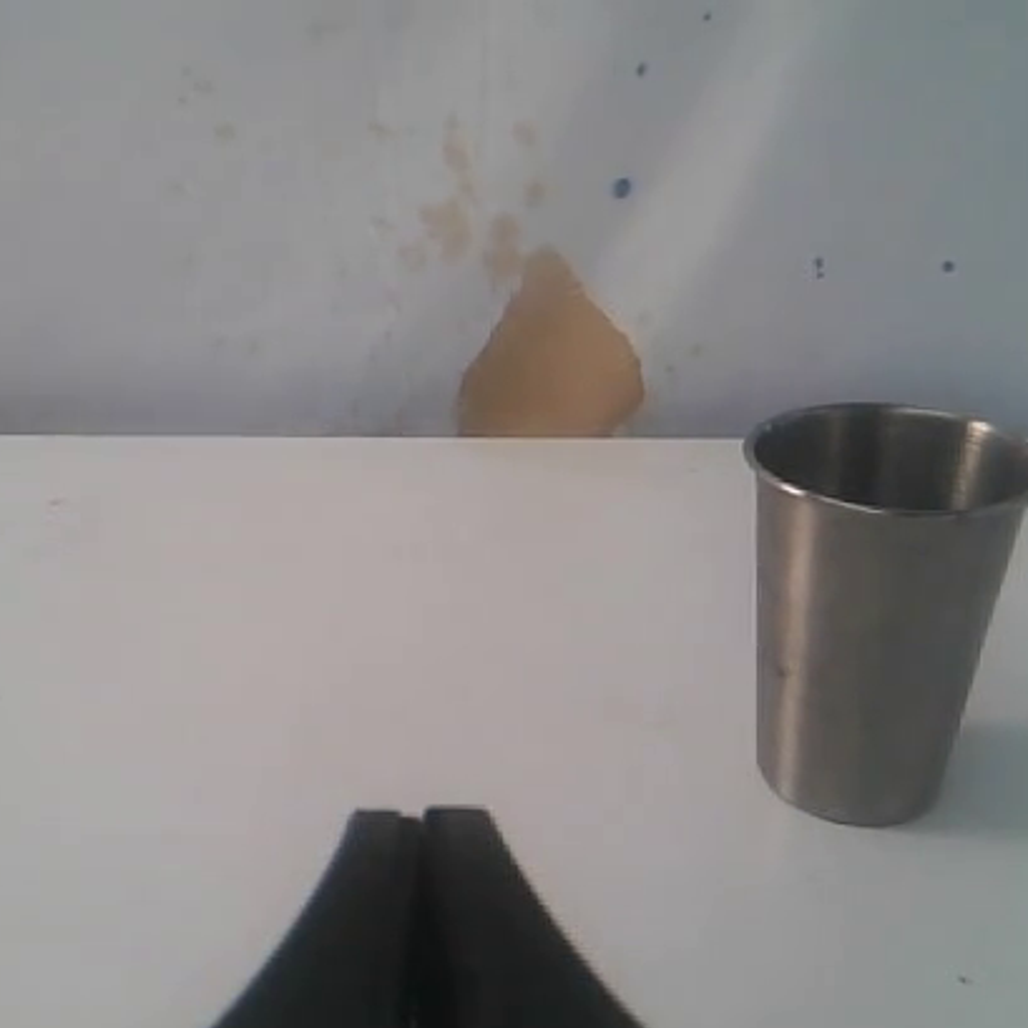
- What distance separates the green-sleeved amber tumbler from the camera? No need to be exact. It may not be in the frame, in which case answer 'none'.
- none
- Does this frame include the tumbler?
- yes
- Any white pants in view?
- no
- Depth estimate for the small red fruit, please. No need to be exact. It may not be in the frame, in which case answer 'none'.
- none
